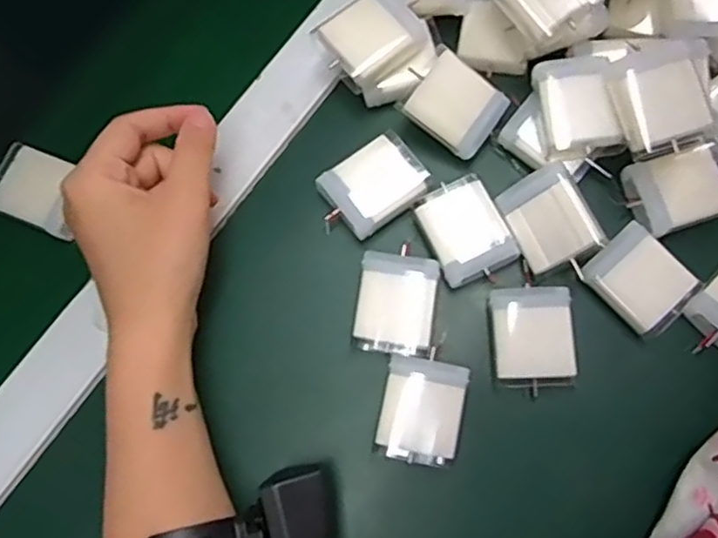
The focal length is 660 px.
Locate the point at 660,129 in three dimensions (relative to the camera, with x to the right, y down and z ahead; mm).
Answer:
(151, -70, 321)

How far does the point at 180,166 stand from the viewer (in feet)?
1.078

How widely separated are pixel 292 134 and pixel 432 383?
0.169 m

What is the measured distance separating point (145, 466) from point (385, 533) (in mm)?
127

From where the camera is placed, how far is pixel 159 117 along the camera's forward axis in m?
0.348

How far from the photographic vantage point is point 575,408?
34.4cm

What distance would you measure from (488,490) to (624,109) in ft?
0.693

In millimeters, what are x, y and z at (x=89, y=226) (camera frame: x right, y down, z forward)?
(-127, -20, 321)

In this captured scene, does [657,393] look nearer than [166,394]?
No

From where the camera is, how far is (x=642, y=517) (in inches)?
12.94

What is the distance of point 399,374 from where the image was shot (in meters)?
0.335

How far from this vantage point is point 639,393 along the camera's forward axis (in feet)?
1.112

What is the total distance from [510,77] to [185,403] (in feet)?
0.826

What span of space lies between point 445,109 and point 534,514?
0.723 ft

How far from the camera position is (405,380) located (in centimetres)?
33.5

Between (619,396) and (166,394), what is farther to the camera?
(619,396)

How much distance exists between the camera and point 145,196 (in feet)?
1.063

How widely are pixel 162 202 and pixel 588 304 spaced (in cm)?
22.6

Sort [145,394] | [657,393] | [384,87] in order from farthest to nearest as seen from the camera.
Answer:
[384,87], [657,393], [145,394]

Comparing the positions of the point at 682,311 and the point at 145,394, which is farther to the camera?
the point at 682,311

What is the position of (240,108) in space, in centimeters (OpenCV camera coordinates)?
(-7.0, -9.5, 39.5)

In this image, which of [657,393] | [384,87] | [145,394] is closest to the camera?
[145,394]

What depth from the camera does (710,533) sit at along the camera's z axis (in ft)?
0.878
